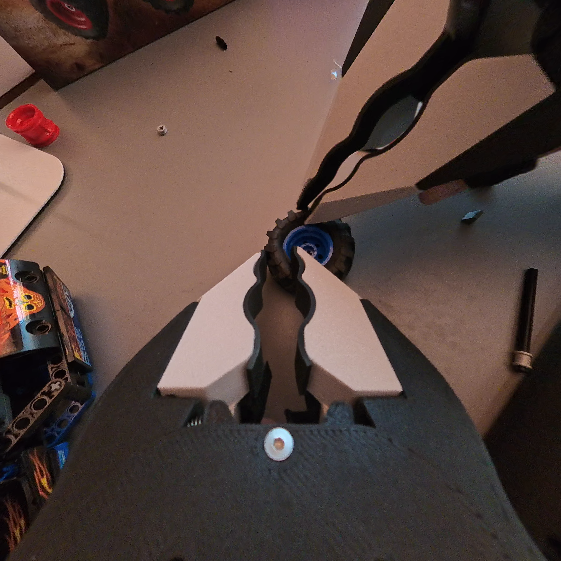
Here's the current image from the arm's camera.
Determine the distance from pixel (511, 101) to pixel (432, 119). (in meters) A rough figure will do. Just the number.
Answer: 0.02
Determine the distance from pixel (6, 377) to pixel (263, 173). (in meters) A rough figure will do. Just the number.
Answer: 0.20
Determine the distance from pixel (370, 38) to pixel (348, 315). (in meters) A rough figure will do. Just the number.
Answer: 0.11
